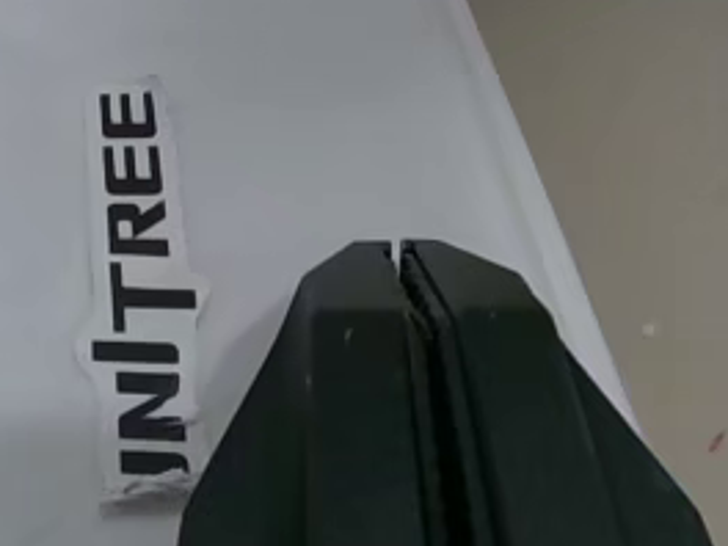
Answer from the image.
Looking at this photo, what's the depth of point (310, 255)?
Answer:
11.0 cm from the camera.
i need the depth for point (62, 67)
Answer:
Estimated at 12.7 cm.
For this image, is point (75, 158) less than 17 cm away from the camera? Write 1 for yes and 0 for no.
Answer:
1
What depth does the camera see point (682, 357) at?
Answer:
12.5 cm or so.
Checking: how far is point (266, 307) from my camera right now?
Answer:
10.6 cm.
point (412, 177) further than 5 cm from cam
Write 1 for yes and 0 for no.
Answer:
1
Distance of point (332, 175) from the lens?
Answer:
Roughly 11.7 cm from the viewpoint.
Give the 3D distance separating point (75, 158) and point (332, 175).
Answer:
I'd say 2.8 cm.
